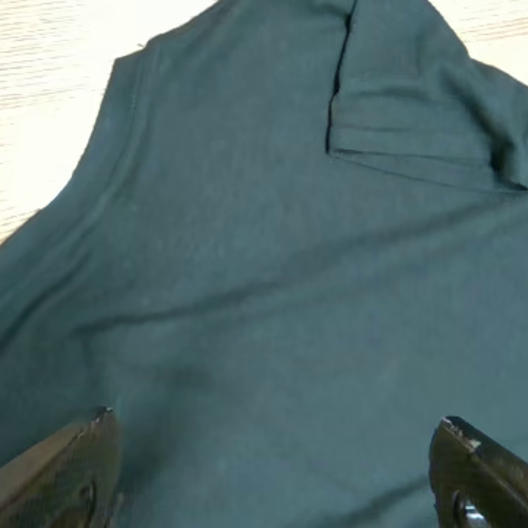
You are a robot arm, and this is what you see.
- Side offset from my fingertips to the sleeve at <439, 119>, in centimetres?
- Right: 11.3 cm.
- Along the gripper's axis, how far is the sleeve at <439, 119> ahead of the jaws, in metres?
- About 0.274 m.
